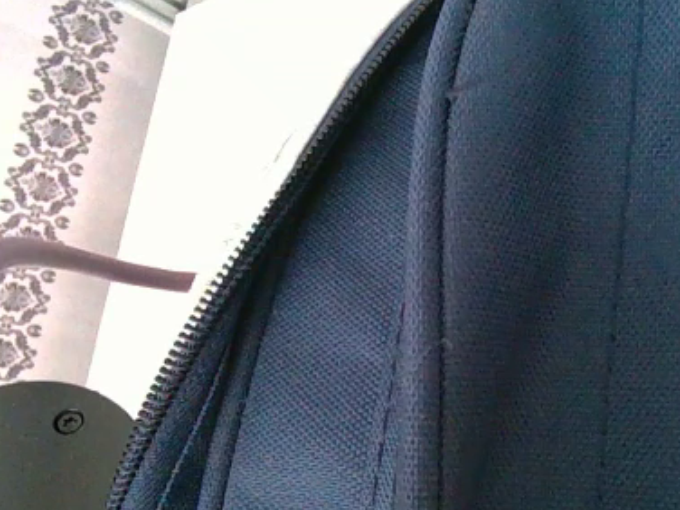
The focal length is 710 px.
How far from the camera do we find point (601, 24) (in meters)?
0.116

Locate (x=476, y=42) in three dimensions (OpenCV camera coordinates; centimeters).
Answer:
(2.1, -3.2, 11.0)

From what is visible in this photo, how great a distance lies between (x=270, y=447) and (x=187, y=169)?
61.9 cm

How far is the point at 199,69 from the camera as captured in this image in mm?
748

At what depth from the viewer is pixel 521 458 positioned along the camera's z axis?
0.336 feet

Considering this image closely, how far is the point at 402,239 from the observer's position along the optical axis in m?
0.109

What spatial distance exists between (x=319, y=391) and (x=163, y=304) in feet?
1.922

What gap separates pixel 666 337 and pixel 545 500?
0.031 meters

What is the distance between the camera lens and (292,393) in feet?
0.374

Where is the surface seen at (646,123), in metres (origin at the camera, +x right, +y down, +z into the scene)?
(0.049, -0.021, 0.112)

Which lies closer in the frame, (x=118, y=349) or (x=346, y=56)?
(x=346, y=56)

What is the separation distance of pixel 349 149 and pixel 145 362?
0.588 meters

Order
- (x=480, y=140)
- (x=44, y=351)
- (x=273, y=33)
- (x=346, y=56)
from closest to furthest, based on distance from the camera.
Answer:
(x=480, y=140) < (x=346, y=56) < (x=273, y=33) < (x=44, y=351)

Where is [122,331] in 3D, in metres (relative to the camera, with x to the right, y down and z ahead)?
(-0.214, 0.078, 0.727)

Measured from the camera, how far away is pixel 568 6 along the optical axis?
0.381ft

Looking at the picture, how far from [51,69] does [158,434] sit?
77.0 cm

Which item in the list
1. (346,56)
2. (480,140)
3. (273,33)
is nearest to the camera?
(480,140)

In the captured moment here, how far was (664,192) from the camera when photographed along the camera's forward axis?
0.108 metres

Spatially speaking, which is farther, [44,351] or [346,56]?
[44,351]

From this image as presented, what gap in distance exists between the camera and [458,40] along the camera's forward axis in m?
0.112

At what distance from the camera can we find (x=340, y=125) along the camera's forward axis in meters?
0.126

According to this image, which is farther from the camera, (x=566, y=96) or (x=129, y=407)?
(x=129, y=407)
